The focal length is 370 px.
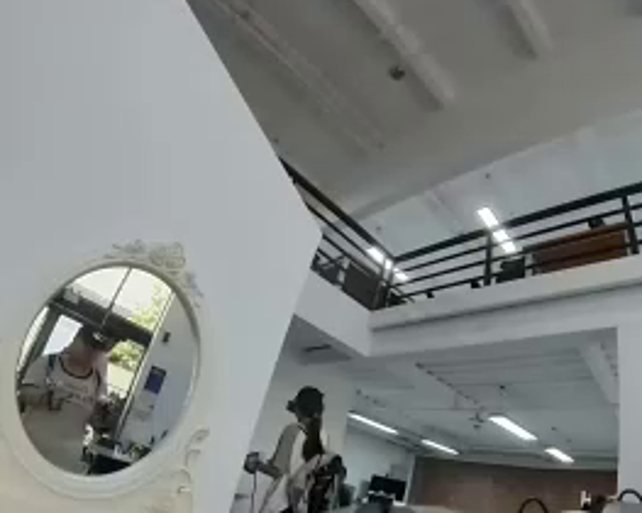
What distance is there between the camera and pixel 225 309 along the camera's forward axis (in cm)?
115.9

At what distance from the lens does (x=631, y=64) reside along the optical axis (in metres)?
3.35

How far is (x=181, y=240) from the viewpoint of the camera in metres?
1.12

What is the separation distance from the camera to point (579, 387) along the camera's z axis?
3.37 meters

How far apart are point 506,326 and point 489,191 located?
9.699ft

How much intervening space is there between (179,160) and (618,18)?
4.95 metres

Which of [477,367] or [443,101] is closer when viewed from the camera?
[477,367]

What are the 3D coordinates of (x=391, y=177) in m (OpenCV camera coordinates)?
(1.027, -1.201, 5.442)

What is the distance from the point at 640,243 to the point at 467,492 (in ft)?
16.97

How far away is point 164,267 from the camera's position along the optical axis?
1.04m

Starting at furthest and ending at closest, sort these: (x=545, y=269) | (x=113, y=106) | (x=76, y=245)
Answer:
(x=545, y=269), (x=113, y=106), (x=76, y=245)

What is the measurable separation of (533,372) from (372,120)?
4096 mm

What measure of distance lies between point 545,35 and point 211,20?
4.27 metres

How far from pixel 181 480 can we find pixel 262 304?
61.4 cm

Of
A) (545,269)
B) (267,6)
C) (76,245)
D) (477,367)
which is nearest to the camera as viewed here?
(76,245)

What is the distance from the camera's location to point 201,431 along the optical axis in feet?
3.14

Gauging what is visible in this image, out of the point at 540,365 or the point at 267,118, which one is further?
the point at 267,118

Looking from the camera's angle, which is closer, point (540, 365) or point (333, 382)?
point (540, 365)

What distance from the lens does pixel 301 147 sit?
6.00 metres

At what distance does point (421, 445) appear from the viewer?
534.7 centimetres

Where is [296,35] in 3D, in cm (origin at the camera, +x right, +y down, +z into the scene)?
(-38.8, -295.9, 475.7)

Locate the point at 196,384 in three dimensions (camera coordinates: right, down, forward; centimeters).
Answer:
(-36.5, 35.4, 99.8)

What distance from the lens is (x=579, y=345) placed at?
2.39 m
